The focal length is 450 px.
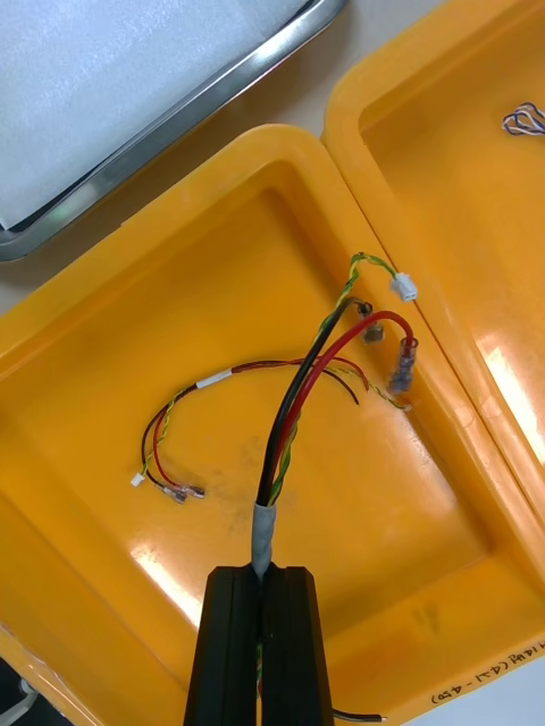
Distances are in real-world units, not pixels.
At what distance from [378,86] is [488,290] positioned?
0.15m

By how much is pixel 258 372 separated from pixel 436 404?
10.9 cm

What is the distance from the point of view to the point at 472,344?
221 millimetres

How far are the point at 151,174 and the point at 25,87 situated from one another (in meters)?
0.08

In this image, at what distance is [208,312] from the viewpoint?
0.900ft

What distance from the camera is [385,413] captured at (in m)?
0.30

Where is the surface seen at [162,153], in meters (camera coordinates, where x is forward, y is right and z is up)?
(0.228, -0.051, 0.107)

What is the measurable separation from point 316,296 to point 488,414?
0.381 feet

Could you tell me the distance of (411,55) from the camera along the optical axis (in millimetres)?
184

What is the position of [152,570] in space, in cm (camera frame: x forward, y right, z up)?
(32.3, -8.0, -15.1)

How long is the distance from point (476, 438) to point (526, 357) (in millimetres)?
92

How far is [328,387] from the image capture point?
0.29m

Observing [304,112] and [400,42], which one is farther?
[304,112]

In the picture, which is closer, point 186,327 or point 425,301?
point 425,301

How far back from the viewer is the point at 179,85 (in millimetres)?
236

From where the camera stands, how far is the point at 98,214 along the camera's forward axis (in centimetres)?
26.0

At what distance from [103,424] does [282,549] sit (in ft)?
0.50

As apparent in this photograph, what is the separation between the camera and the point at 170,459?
0.30 m

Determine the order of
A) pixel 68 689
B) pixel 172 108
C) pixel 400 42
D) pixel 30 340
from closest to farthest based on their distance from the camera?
pixel 400 42, pixel 30 340, pixel 172 108, pixel 68 689

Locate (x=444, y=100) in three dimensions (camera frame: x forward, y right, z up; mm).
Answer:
(247, 101, 146)

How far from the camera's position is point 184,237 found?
26.1cm

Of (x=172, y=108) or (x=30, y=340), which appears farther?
(x=172, y=108)

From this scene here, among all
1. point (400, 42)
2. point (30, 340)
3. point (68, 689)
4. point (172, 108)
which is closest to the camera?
point (400, 42)
